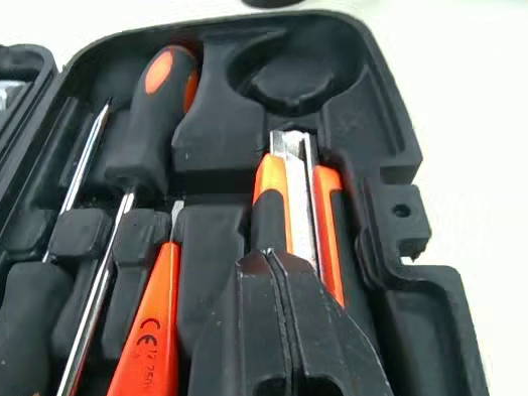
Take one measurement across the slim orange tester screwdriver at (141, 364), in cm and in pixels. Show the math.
Real size ≈ 1.6 cm
Opposite edges: (120, 359), (179, 373)
Size in pixels = √((179 − 120)² + (373 − 359)²) = 61 px
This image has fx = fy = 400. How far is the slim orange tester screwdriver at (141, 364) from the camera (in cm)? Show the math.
Distance = focal length × real size ÷ size in pixels = 400 × 1.6 ÷ 61 = 10.5 cm
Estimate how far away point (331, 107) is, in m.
0.150
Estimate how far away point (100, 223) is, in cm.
13.2
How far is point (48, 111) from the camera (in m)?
0.168
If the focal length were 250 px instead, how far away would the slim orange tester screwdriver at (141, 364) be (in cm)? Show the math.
Distance = focal length × real size ÷ size in pixels = 250 × 1.6 ÷ 61 = 6.6 cm
